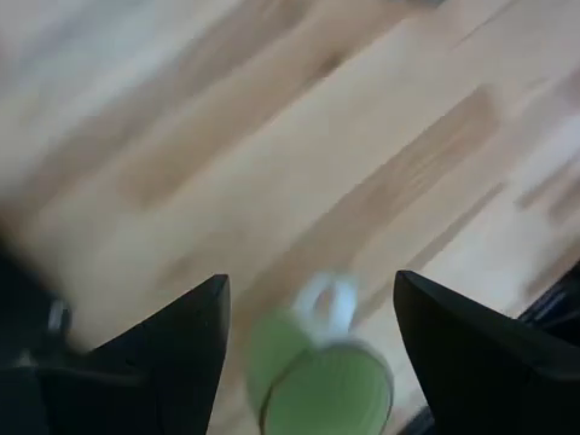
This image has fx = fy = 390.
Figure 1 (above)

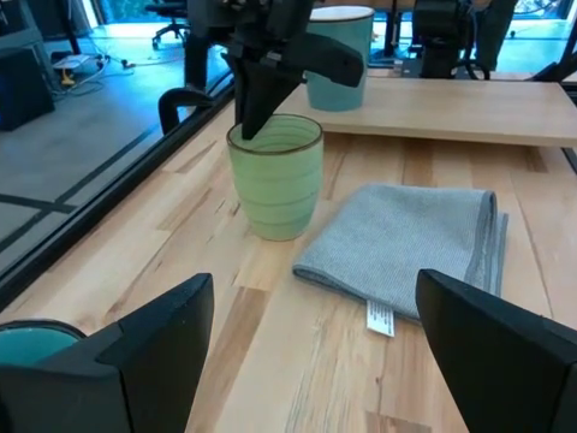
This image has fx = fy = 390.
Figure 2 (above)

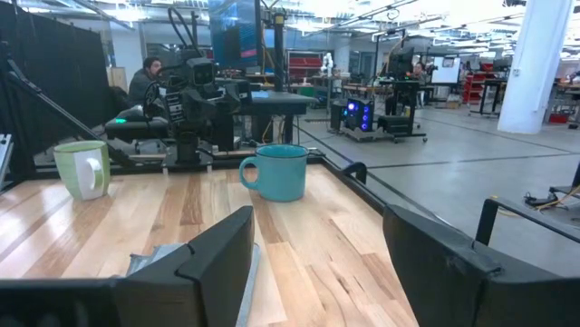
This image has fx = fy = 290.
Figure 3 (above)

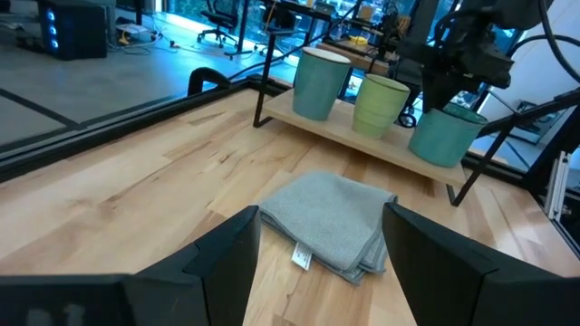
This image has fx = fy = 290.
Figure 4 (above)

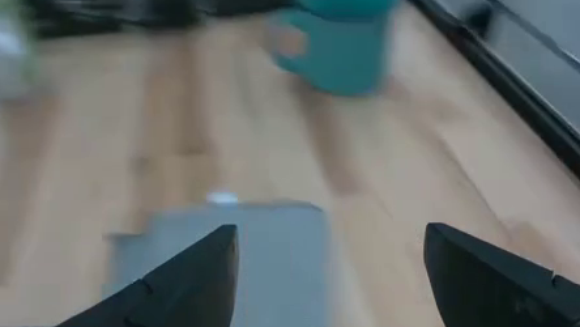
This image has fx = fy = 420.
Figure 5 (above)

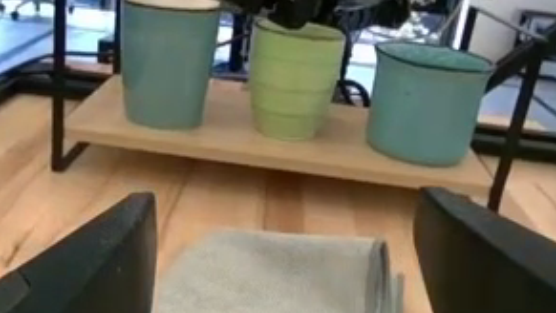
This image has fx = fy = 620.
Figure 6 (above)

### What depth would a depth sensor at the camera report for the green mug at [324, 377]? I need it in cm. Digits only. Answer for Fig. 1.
24.2

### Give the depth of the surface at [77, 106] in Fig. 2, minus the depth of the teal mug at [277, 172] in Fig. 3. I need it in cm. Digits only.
270.7

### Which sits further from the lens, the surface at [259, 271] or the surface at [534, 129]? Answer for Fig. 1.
surface at [534, 129]

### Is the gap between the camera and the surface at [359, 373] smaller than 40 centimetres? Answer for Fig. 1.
Yes

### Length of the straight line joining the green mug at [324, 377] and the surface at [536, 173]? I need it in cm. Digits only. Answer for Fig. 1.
32.4

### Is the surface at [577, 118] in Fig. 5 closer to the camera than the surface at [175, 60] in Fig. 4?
Yes

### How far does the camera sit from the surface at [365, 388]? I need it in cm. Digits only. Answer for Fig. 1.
25.6

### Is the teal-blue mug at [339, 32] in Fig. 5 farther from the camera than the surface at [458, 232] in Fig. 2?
Yes

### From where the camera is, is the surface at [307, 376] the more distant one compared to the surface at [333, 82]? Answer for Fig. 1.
No

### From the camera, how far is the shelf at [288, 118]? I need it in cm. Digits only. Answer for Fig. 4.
56.2

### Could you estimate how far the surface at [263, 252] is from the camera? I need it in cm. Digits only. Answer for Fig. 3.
42.9

